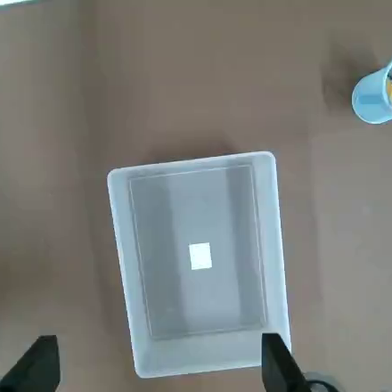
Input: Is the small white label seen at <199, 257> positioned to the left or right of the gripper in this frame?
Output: Right
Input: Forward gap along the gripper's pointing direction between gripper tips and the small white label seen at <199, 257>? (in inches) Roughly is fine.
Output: 17in
